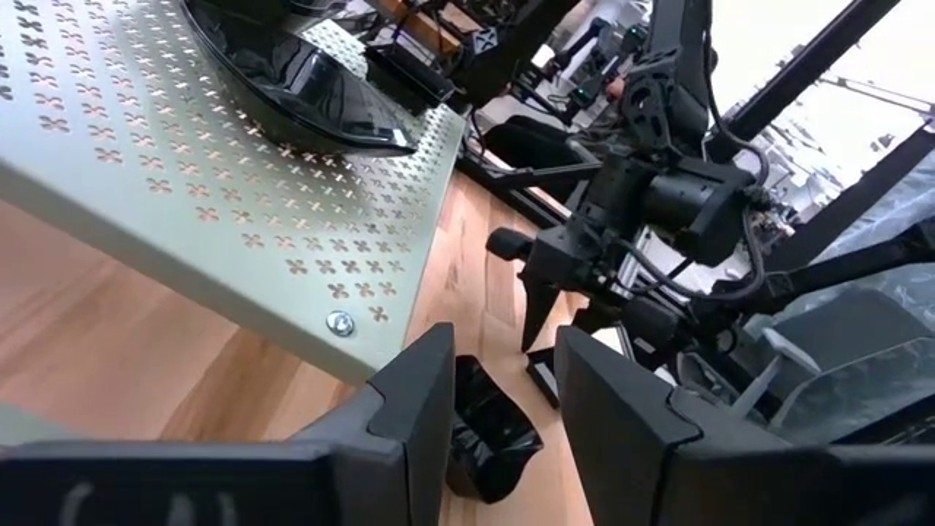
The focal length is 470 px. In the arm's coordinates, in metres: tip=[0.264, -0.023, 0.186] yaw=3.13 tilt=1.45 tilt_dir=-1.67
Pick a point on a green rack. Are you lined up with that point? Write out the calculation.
Green rack: pixel (219, 190)
Spot straight below the gripper: (394, 472)
Gap right in the image ~ -0.088 m
Gap up in the image ~ 0.071 m
Image right, in the arm's axes = (cos(yaw), sin(yaw)) = (cos(3.13), sin(3.13)) = (-1.000, 0.012)
Image up, in the arm's axes = (-sin(yaw), cos(yaw)) = (-0.012, -1.000)
Move = gap right * image right + gap up * image up = -0.088 * (-1.000, 0.012) + 0.071 * (-0.012, -1.000) = (0.087, -0.072) m
Target = tip + move = (0.264, -0.023) + (0.087, -0.072) = (0.351, -0.095) m
Length of the move = sqrt(0.087**2 + (-0.072)**2) = 0.113 m
Lined up (within 0.02 m)? 0.113 >= 0.02, so no
